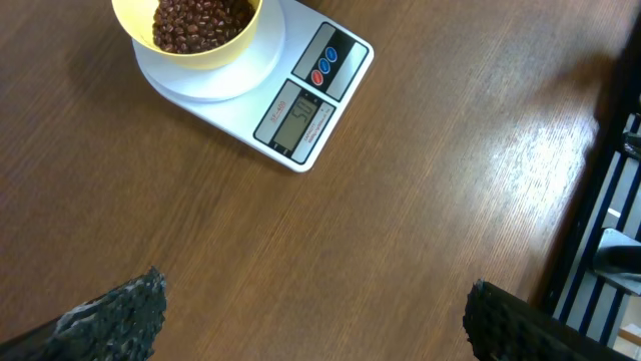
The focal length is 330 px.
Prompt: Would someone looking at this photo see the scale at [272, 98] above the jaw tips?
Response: Yes.

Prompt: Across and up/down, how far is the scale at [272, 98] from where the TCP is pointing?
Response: 1.8 inches to the left and 0.2 inches up.

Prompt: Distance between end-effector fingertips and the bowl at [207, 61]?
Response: 9.2 inches.

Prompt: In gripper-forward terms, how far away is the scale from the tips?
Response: 9.6 inches.

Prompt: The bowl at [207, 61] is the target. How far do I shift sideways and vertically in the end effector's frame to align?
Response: 3.7 inches to the left and 1.7 inches up.

